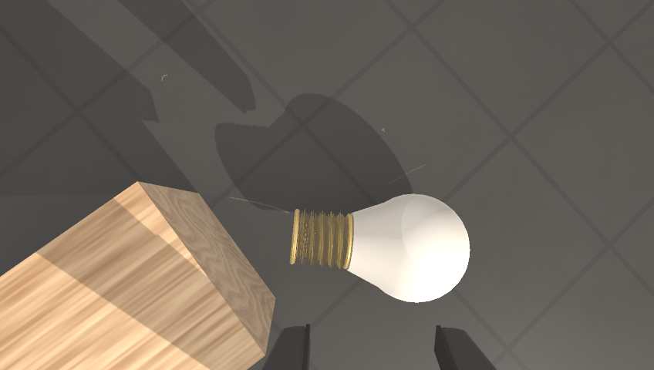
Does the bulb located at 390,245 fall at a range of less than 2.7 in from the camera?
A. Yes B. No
B

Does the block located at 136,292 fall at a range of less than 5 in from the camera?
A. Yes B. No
A

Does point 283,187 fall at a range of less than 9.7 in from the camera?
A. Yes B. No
A

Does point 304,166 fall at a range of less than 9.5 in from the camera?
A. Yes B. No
A

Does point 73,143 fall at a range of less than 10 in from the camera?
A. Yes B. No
A

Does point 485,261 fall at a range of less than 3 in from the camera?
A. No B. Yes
A

